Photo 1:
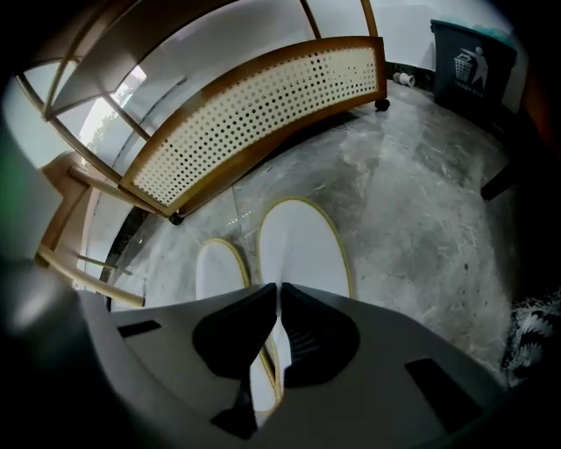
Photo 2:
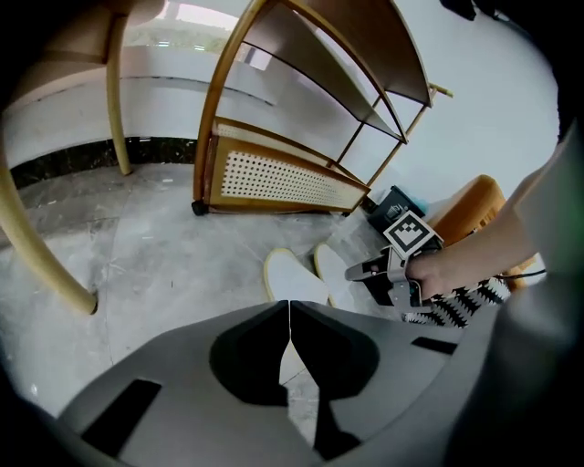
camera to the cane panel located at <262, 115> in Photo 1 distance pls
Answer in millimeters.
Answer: roughly 193 millimetres
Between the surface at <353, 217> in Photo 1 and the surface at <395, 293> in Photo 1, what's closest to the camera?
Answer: the surface at <395, 293> in Photo 1
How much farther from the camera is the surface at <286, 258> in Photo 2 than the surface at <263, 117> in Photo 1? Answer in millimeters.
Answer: 114 millimetres
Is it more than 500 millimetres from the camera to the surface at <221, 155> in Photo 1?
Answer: no
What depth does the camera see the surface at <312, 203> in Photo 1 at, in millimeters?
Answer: roughly 198 millimetres
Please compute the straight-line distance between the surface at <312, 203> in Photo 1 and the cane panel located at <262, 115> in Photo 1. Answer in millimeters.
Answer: roughly 176 millimetres
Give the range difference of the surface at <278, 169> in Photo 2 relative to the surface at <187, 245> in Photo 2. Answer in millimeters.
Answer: roughly 61 millimetres
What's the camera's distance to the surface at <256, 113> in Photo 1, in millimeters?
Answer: roughly 188 millimetres
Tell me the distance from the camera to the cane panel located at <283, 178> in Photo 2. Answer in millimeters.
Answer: roughly 321 millimetres
